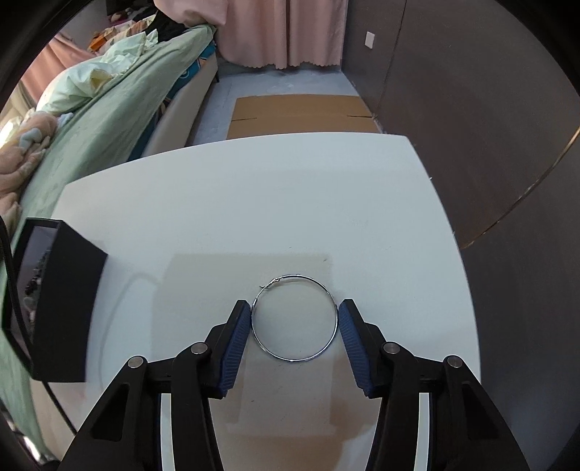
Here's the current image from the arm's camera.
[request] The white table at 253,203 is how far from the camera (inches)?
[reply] The white table at 253,203 sits about 6.2 inches away.
